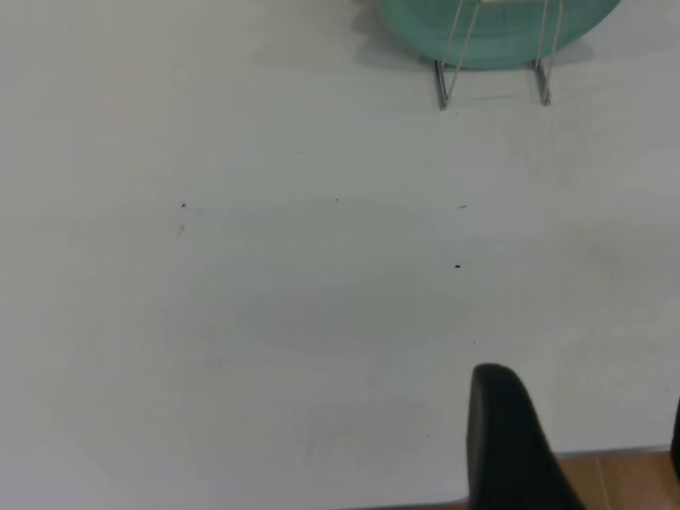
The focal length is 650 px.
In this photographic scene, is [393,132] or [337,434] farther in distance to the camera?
[393,132]

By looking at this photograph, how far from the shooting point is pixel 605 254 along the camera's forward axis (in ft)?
1.557

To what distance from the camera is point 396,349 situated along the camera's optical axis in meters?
0.446

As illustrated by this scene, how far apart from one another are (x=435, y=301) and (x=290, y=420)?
0.130 metres

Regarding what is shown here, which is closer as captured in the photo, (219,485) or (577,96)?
(219,485)

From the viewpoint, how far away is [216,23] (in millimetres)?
589

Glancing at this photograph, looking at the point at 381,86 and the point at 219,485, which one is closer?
the point at 219,485

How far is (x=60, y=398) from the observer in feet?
1.435

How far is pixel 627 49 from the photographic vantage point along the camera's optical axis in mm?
562

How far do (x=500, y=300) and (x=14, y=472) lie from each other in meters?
0.340

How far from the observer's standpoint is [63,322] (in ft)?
1.517

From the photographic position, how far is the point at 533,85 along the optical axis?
0.548 m

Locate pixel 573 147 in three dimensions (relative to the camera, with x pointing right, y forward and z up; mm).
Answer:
(179, 518, 92)

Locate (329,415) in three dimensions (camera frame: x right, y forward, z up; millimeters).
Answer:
(-11, 426, -100)

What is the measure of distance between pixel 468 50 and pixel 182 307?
0.311m

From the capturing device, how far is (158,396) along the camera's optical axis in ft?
1.429

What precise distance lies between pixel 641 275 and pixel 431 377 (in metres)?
0.169

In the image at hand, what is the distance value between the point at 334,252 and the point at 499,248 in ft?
0.401

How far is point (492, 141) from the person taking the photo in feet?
1.717

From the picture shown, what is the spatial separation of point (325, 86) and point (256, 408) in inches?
10.97

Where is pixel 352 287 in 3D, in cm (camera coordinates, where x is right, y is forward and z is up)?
(0.4, 46.8, -1.8)
